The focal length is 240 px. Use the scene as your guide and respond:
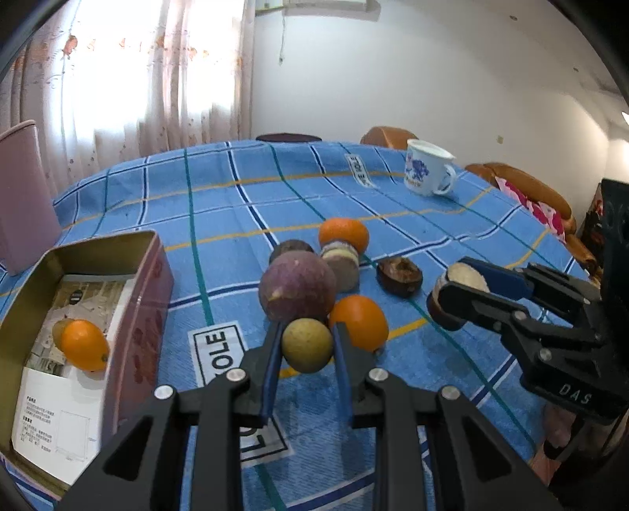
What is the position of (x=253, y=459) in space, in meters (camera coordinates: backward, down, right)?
(-0.090, 0.095, -0.027)

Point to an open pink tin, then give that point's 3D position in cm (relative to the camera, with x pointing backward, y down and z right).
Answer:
(138, 299), at (-11.6, 1.8, -10.0)

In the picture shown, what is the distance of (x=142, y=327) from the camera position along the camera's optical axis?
11.4 cm

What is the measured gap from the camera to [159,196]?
1.030 feet

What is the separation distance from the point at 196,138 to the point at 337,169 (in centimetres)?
149.2

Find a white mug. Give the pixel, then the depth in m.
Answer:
[427,167], 0.385 m

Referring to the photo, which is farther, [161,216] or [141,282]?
[161,216]

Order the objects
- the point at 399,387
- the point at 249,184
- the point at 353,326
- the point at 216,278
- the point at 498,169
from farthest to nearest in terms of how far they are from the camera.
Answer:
the point at 498,169, the point at 249,184, the point at 216,278, the point at 353,326, the point at 399,387

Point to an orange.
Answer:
(85, 346)

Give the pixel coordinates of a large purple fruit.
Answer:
(297, 287)

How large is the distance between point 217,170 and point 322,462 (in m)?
0.40

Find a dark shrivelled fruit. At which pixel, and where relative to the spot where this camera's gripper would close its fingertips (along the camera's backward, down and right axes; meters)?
(399, 276), offset (-0.056, -0.028, 0.075)

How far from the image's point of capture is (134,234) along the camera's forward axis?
15.8 centimetres

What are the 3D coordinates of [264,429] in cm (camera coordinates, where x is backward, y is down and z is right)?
(-10.4, 8.4, -2.2)

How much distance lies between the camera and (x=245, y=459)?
89 mm

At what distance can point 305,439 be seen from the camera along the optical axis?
0.10 metres

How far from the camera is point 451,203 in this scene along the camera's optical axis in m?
0.40

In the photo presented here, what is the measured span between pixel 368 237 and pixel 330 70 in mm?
2507

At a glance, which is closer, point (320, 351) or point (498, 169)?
point (320, 351)

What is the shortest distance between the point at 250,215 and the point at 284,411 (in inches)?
9.03

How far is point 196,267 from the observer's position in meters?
0.20

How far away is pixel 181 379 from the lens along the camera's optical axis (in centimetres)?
11.9

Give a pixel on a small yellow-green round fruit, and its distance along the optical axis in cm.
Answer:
(308,345), 10.6 cm
